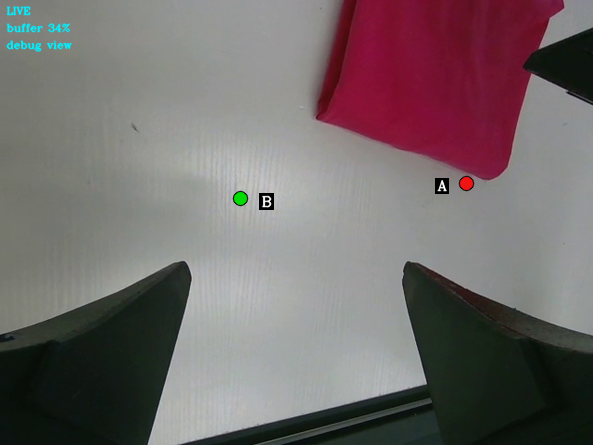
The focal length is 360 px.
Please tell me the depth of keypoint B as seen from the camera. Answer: Around 30.2 cm
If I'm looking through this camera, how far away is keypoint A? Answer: Around 40.8 cm
